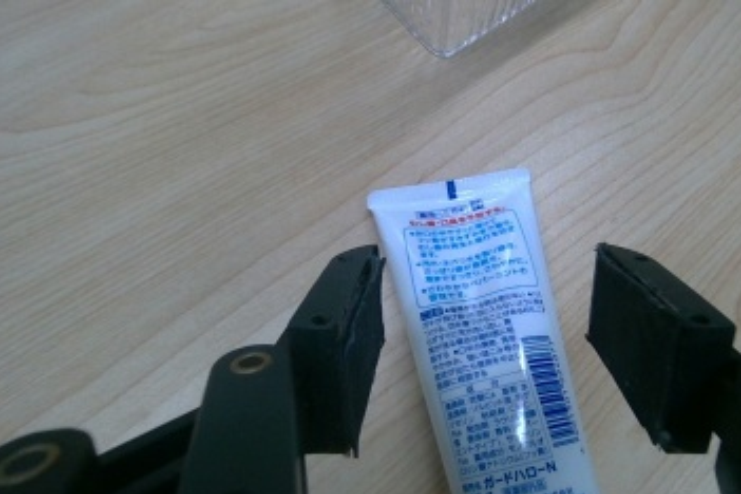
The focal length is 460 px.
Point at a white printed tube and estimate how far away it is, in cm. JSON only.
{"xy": [459, 226], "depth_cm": 16.8}
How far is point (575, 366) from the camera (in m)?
0.164
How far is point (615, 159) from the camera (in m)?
0.189
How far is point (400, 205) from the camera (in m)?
0.169
